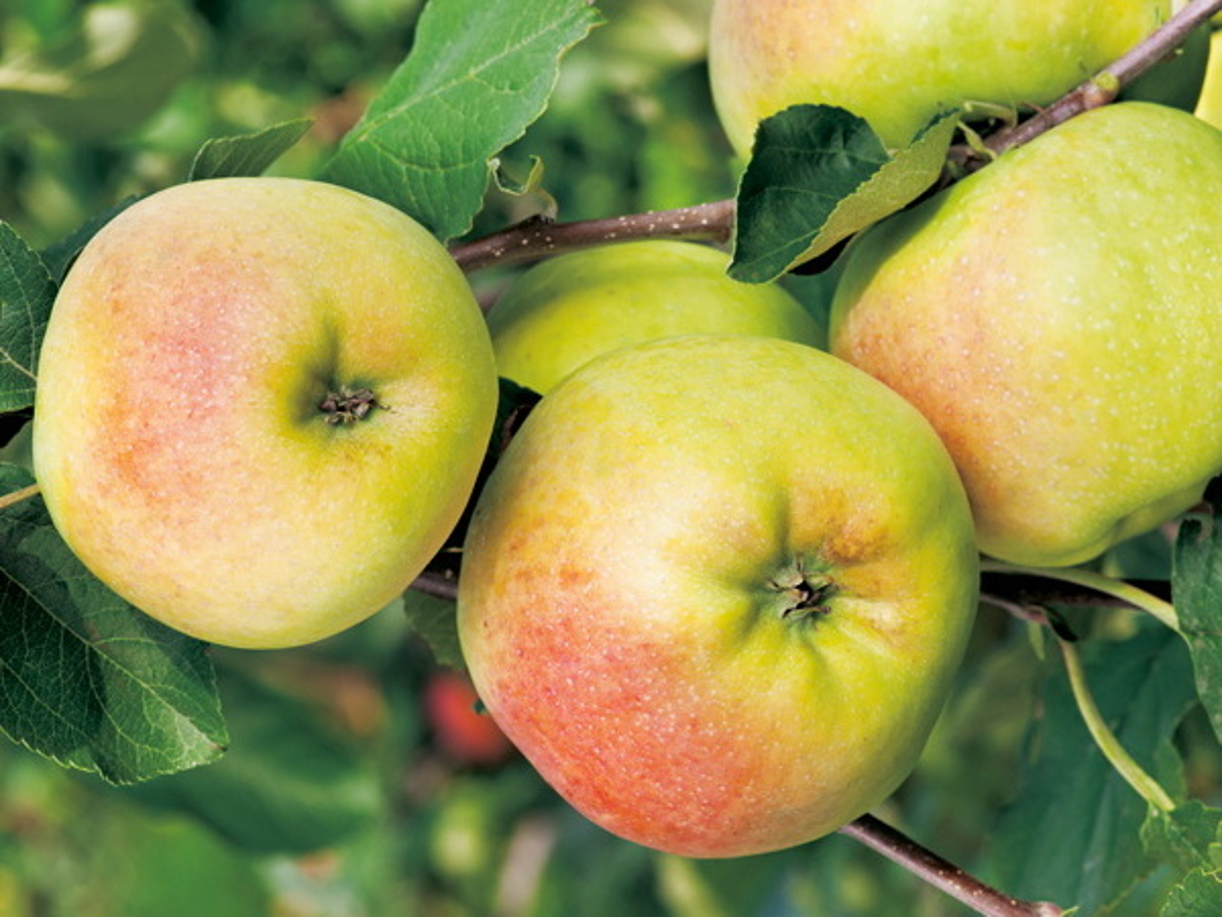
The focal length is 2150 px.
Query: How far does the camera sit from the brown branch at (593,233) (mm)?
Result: 351
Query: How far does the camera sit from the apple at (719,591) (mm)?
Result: 305
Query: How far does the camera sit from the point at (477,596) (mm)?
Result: 325
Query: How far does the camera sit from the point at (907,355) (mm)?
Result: 331
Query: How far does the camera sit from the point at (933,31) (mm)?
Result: 336
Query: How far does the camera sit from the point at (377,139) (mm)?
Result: 355
